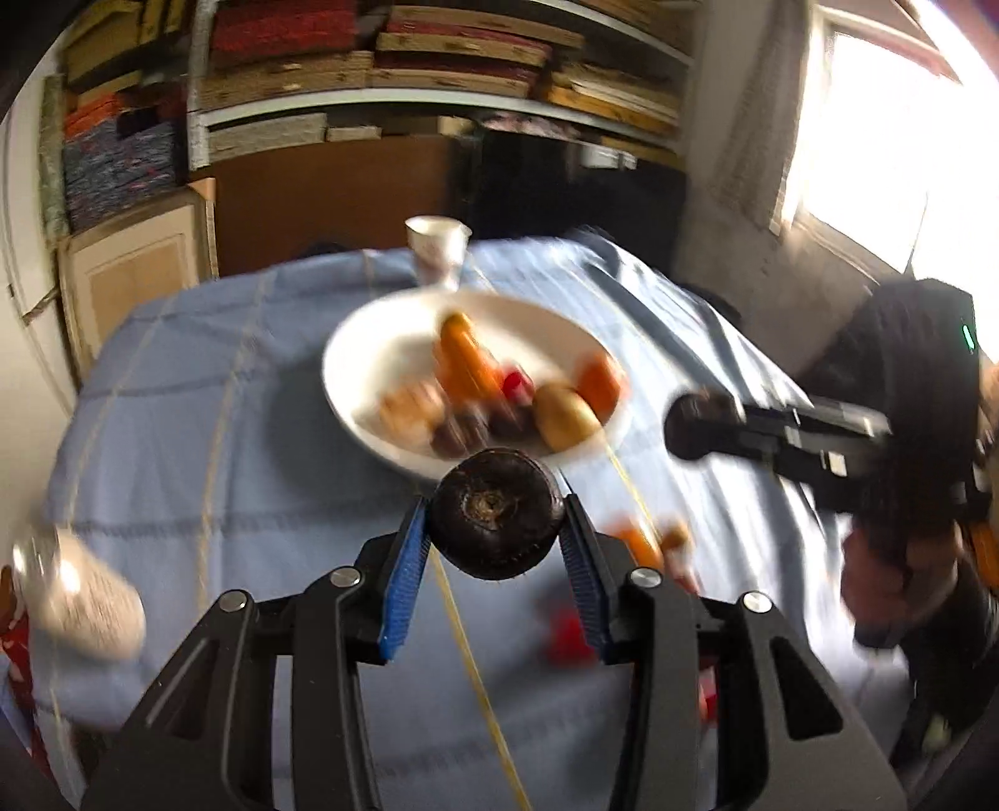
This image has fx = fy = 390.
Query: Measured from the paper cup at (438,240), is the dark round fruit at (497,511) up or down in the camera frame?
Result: down
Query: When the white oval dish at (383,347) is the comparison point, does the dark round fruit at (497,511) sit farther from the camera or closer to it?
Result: closer
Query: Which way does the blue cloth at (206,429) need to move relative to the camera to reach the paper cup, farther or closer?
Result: farther
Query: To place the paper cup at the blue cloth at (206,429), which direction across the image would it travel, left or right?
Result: left
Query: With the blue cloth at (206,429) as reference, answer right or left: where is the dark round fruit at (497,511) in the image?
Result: right
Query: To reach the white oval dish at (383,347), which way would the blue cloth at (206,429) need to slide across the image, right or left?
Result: right
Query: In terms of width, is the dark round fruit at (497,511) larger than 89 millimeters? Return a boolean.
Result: false
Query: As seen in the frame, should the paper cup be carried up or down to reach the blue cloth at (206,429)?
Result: down
